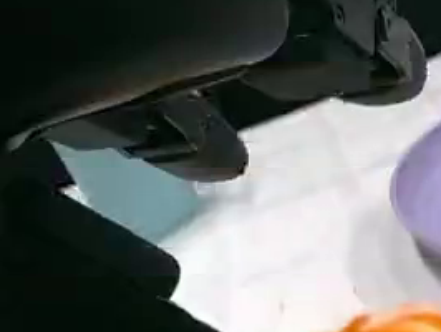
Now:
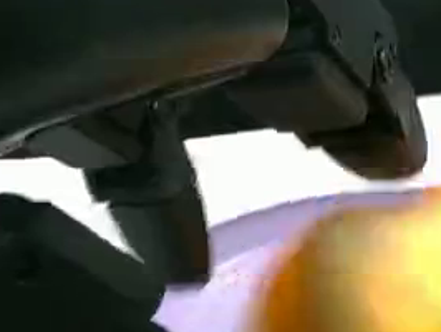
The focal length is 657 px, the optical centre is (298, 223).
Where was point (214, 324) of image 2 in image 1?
out of view
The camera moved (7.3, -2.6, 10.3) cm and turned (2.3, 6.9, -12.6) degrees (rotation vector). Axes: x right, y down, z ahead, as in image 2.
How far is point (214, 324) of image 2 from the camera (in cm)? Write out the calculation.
In image 1: out of view, so can't triangulate
Estimated depth ≈ 24.9 cm
